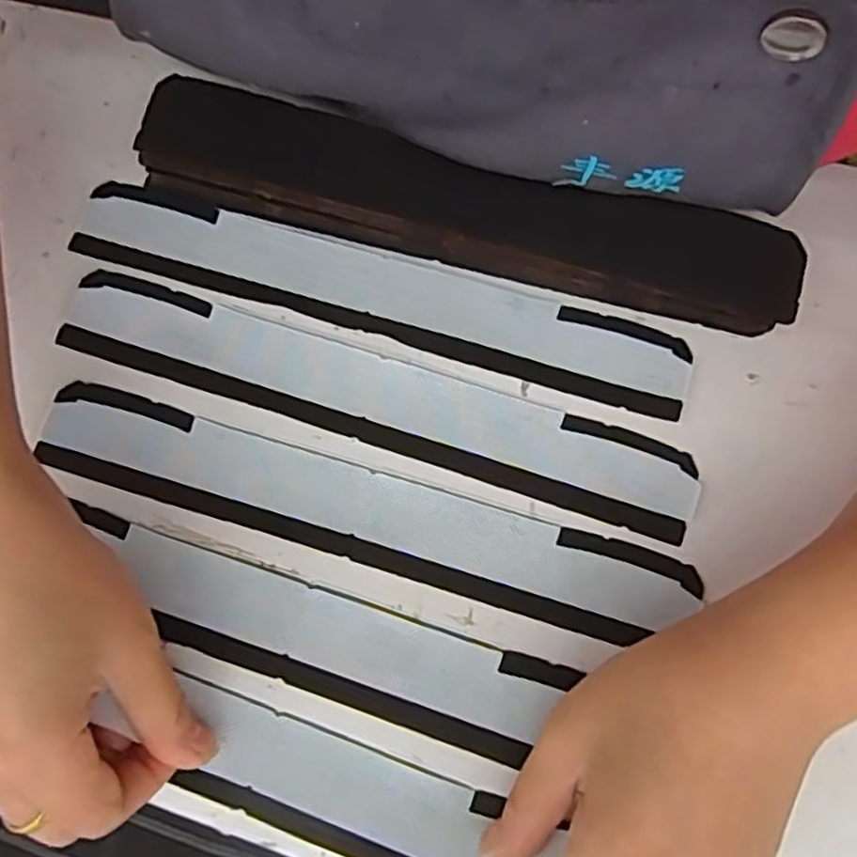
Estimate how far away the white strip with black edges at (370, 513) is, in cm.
29.1
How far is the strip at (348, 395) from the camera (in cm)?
30.0
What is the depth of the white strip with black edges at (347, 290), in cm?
31.0
